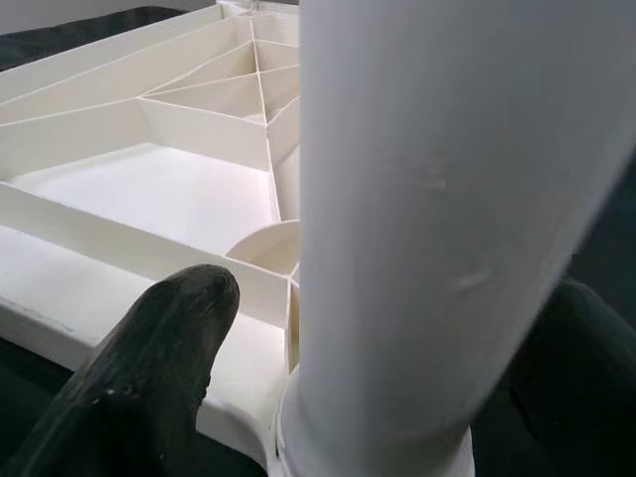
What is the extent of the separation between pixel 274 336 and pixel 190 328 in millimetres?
84

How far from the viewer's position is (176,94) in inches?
10.77

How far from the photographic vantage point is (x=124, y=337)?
0.208 ft

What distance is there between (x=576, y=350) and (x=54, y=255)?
20.0 centimetres

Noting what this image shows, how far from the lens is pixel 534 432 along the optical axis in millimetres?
72

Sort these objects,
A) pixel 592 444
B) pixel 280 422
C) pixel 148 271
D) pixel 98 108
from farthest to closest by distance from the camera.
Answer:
pixel 98 108 > pixel 148 271 > pixel 280 422 > pixel 592 444

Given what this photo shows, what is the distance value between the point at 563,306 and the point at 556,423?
0.065ft

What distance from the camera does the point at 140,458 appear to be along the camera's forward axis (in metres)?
0.06

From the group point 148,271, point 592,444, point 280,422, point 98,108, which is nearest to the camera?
point 592,444

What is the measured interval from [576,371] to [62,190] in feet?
0.85

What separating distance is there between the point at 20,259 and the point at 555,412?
209mm

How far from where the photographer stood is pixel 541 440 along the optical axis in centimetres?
6.9

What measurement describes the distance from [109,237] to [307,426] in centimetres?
13.1

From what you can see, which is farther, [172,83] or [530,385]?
[172,83]

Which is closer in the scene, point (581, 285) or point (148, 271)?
point (581, 285)

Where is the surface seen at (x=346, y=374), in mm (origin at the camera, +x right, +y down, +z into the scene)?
(5, 23, 67)

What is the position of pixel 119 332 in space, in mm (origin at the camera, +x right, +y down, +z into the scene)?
(-32, 16, 65)

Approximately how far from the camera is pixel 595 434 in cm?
6.2

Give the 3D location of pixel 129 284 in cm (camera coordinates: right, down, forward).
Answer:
(-8.0, 2.2, 17.1)

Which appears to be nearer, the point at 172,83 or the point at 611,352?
the point at 611,352

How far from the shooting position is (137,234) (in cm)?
16.3

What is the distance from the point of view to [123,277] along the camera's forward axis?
0.17m

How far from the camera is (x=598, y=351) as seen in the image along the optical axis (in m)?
0.06
